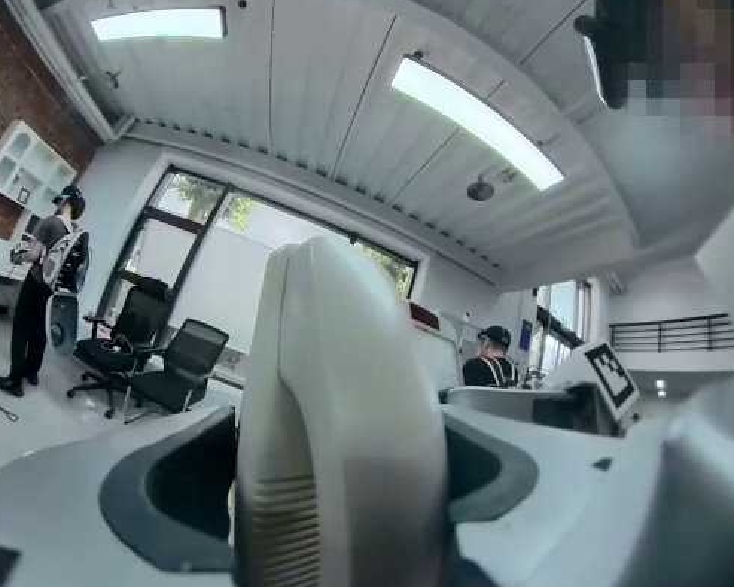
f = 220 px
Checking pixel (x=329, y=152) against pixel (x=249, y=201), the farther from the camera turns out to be pixel (x=249, y=201).
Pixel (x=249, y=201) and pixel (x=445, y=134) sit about seven feet from each other.
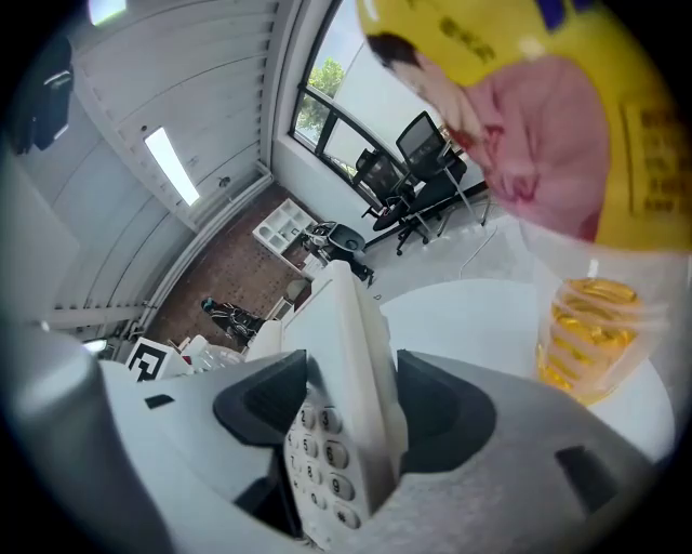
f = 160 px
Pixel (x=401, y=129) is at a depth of five feet.
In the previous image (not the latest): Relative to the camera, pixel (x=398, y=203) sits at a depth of eight feet.
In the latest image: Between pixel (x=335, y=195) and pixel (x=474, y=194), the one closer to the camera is pixel (x=474, y=194).
